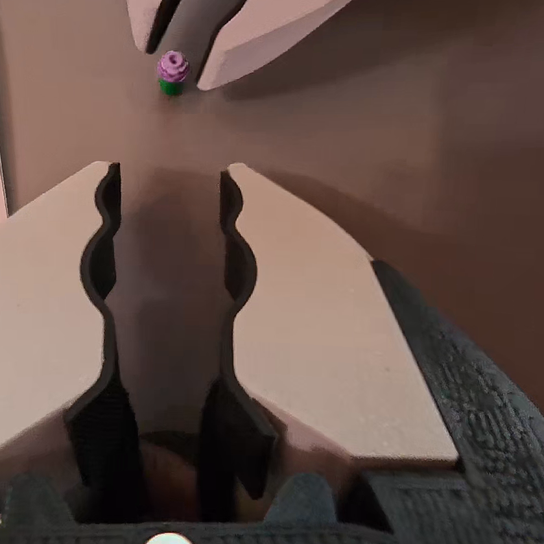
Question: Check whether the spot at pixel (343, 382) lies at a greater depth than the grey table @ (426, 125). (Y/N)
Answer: N

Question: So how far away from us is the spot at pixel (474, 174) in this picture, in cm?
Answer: 19 cm

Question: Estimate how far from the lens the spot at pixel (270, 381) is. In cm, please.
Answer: 8 cm

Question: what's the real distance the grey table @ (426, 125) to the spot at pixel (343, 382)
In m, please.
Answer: 0.13 m

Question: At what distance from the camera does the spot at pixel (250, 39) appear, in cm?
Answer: 13 cm

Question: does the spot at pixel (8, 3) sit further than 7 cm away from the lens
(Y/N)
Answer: Y

